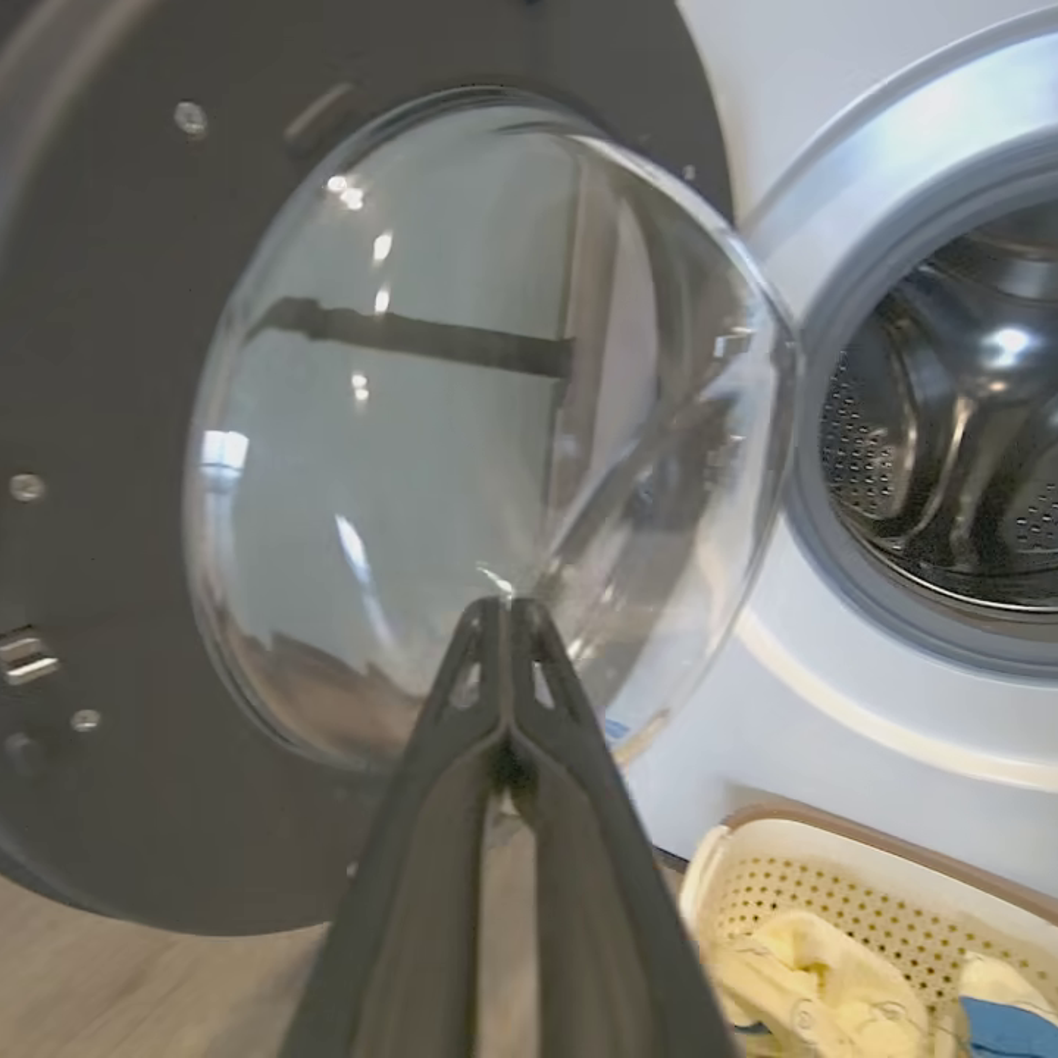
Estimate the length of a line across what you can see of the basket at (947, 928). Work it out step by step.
Real size ≈ 10.4 cm
Edges: (925, 1004), (966, 868)
Size in pixels = √((966 - 925)² + (1004 - 868)²) = 142 px
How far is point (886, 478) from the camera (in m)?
0.74
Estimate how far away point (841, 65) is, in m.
0.41
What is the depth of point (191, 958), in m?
0.61
